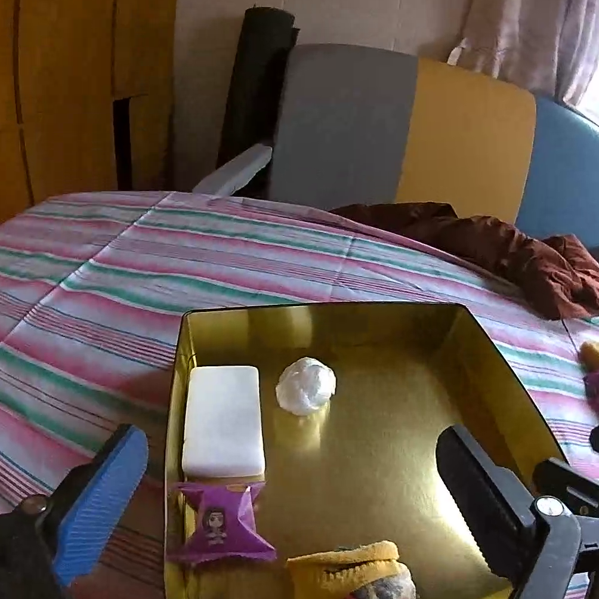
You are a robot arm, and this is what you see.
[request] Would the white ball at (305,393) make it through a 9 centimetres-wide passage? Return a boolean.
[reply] true
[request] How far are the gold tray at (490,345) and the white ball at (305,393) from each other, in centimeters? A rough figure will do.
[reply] 18
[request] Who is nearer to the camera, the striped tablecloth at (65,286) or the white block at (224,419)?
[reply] white block
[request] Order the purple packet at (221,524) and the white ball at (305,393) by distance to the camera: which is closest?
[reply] purple packet
